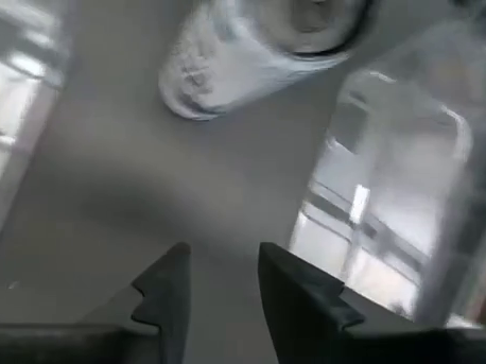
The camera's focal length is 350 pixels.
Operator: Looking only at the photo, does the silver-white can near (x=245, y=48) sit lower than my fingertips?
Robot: no
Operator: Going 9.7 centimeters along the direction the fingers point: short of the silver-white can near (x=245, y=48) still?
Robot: no
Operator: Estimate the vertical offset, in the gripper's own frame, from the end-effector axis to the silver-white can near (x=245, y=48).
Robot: up 6.1 centimeters
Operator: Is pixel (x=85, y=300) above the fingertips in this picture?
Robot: no
